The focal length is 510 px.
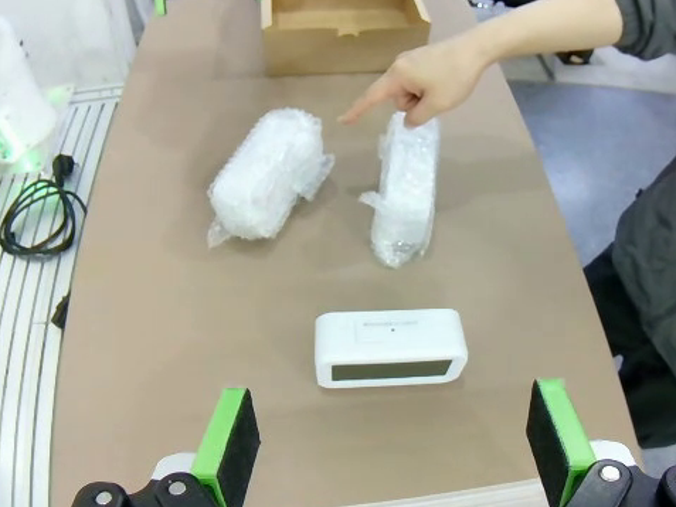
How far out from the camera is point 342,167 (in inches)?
25.37

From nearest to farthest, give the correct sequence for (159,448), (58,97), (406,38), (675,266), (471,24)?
1. (159,448)
2. (675,266)
3. (406,38)
4. (471,24)
5. (58,97)

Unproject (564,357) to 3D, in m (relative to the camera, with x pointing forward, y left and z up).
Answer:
(0.506, -0.239, -0.112)

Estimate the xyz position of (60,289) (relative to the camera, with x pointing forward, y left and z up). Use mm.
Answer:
(695, 415, -53)

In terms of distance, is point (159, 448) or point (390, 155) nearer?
point (159, 448)

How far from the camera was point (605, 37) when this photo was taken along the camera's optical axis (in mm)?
467

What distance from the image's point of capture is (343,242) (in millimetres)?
583

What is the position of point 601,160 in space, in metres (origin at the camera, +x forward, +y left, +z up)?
(1.970, -1.110, 0.397)

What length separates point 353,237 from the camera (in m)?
0.587

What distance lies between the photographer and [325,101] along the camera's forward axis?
2.339 feet

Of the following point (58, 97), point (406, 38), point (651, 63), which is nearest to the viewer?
point (406, 38)

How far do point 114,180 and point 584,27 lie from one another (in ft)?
1.936

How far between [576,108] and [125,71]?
1.986 m

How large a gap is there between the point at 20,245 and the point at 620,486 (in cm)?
85.3

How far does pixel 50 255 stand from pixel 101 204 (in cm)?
20.1

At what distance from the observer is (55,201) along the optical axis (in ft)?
2.554

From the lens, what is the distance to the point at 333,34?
0.689 meters

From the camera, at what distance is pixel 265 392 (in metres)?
0.487

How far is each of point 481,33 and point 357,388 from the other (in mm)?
369

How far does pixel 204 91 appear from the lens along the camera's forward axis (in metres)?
0.724

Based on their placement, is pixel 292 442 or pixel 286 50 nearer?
pixel 292 442

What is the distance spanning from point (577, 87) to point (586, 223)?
87.1 centimetres
